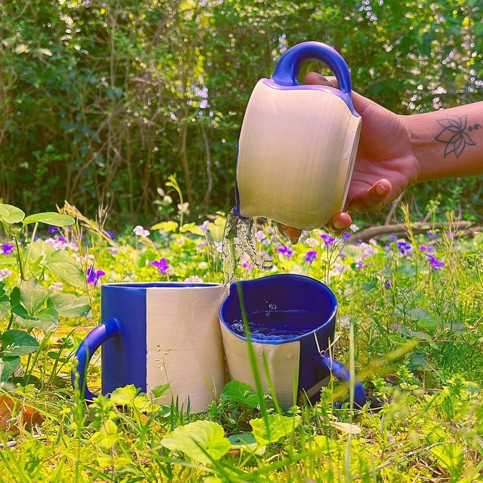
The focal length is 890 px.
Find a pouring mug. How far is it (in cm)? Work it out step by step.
Pixel: (298, 143)
Edges: (283, 223), (317, 43)
Size in the image = √((317 − 283)² + (223 − 43)²) = 183 px
Real size ≈ 13.2 cm
Distance from the camera = focal length × real size / size in the image = 890 × 13.2 / 183 = 64.2 cm
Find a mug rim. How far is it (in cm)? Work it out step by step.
Pixel: (160, 284)
Edges: (101, 285), (221, 284)
Size in the image = √((221 − 101)² + (285 − 284)²) = 120 px
Real size ≈ 9.3 cm
Distance from the camera = focal length × real size / size in the image = 890 × 9.3 / 120 = 69.0 cm
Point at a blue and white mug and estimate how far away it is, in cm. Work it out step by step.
Pixel: (158, 342)
Edges: (83, 340), (221, 344)
Size in the image = √((221 − 83)² + (344 − 340)²) = 138 px
Real size ≈ 9.8 cm
Distance from the camera = focal length × real size / size in the image = 890 × 9.8 / 138 = 63.2 cm
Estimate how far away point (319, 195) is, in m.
0.637
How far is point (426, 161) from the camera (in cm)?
87.5
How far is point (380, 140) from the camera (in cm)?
84.2
